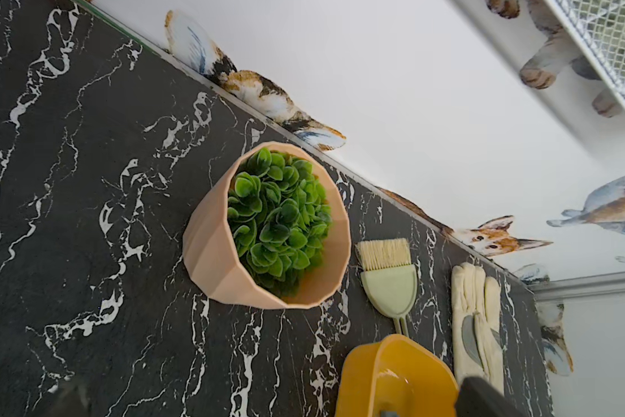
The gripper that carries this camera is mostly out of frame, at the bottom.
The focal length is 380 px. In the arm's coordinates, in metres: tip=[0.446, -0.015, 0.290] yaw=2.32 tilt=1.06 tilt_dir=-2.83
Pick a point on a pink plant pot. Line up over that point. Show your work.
Pink plant pot: at (215, 268)
Going straight down, the gripper lands at: (65, 383)
Gap right in the picture ≈ 0.082 m
Gap up in the picture ≈ 0.081 m
Picture right, in the arm's axes = (cos(yaw), sin(yaw)) = (cos(2.32), sin(2.32)) = (-0.681, 0.732)
Picture up, in the arm's axes = (-sin(yaw), cos(yaw)) = (-0.732, -0.681)
Move = gap right × picture right + gap up × picture up = 0.082 × (-0.681, 0.732) + 0.081 × (-0.732, -0.681) = (-0.115, 0.005) m
Target = tip + move = (0.446, -0.015) + (-0.115, 0.005) = (0.331, -0.010) m
Distance to move = √((-0.115)² + 0.005²) = 0.115 m
Lined up before moving (within 0.02 m)? 0.115 ≥ 0.02, so no
